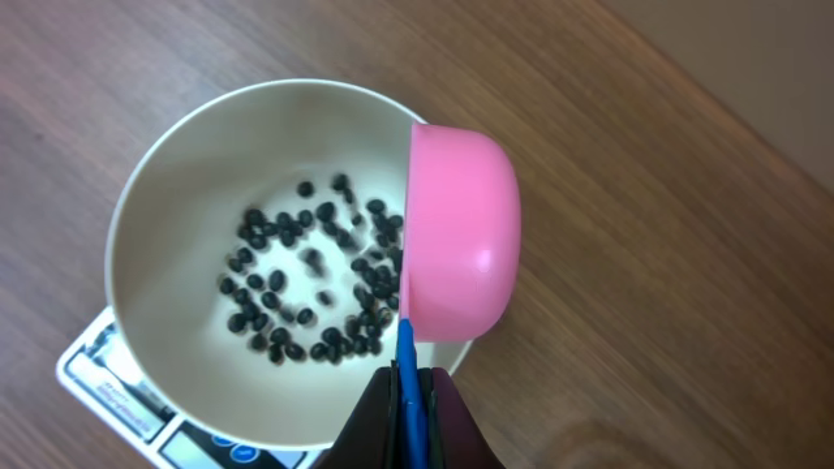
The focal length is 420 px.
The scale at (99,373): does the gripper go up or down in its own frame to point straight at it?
Down

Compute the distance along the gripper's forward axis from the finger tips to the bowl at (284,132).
15.8 centimeters

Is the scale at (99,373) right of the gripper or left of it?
Left

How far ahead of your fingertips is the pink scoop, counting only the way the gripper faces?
2.0 centimeters

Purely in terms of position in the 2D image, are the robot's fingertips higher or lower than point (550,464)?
Higher

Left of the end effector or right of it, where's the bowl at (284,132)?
Left

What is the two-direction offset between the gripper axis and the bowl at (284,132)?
Left: 7.0 centimeters and up: 2.6 centimeters

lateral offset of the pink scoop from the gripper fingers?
Right: 1.2 centimeters

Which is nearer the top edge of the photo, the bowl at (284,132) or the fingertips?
The bowl at (284,132)

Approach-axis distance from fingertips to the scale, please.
11.4 centimeters

